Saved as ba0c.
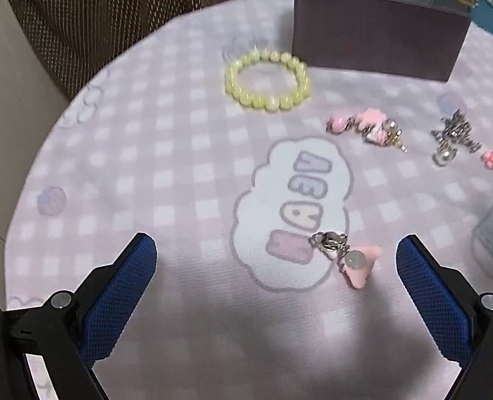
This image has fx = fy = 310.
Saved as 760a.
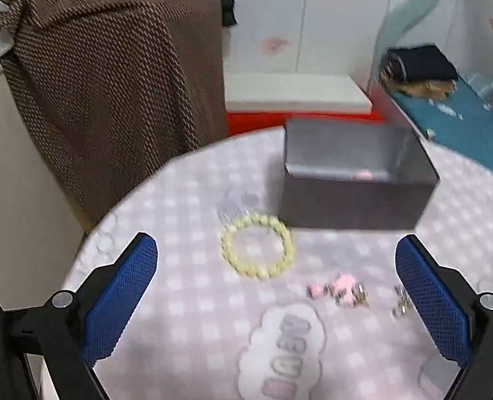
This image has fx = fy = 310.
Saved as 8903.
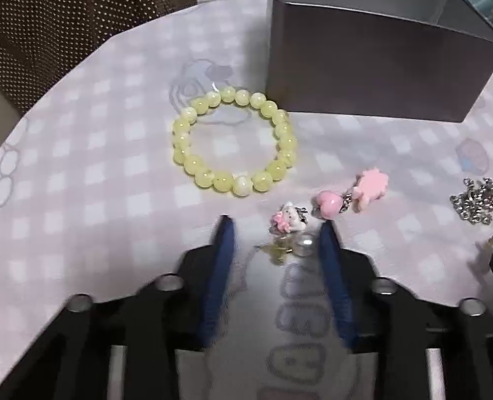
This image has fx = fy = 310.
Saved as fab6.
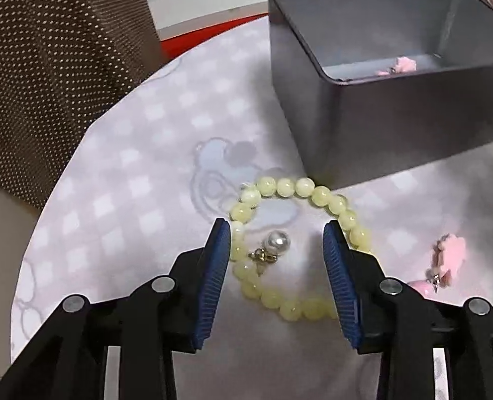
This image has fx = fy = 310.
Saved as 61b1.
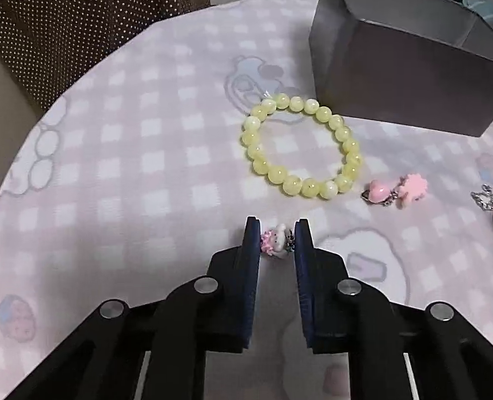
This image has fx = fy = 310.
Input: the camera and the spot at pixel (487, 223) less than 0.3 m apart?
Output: yep
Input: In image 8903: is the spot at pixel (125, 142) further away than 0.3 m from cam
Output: nope
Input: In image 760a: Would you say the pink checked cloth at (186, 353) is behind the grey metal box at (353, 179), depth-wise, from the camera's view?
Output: nope
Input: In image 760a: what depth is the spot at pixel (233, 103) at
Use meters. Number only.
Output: 1.125
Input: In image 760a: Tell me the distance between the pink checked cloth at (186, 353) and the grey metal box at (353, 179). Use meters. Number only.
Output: 0.188
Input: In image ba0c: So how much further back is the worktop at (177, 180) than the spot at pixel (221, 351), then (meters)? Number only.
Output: 0.049
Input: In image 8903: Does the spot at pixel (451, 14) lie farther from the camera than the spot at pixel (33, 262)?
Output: yep
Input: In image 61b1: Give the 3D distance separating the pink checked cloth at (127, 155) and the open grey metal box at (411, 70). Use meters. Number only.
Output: 0.164
